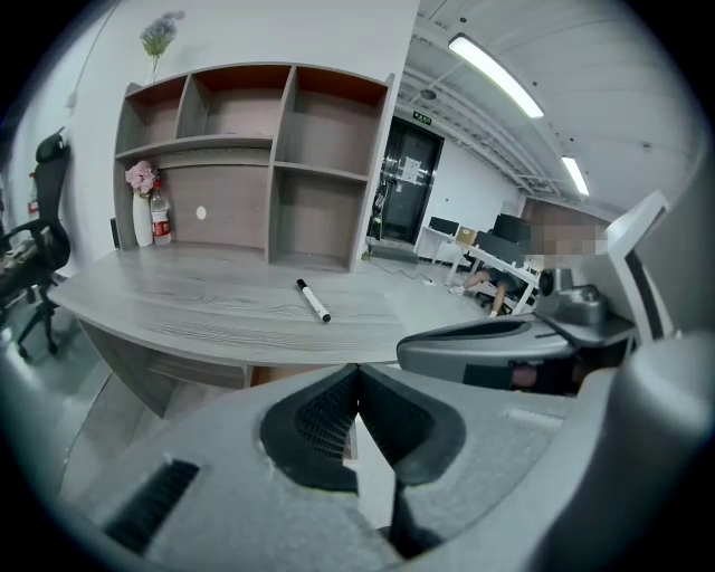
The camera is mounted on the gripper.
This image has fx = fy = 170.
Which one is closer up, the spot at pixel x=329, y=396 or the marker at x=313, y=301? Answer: the spot at pixel x=329, y=396
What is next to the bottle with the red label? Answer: A white vase with pink flowers is next to the bottle.
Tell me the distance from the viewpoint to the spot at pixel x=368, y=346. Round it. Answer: ~11 inches
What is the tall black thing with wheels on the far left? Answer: An office chair
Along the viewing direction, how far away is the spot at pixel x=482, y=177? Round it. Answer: ~123 inches
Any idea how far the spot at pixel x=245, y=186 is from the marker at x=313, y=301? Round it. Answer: ~18 inches
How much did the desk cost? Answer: Can't tell from the photo
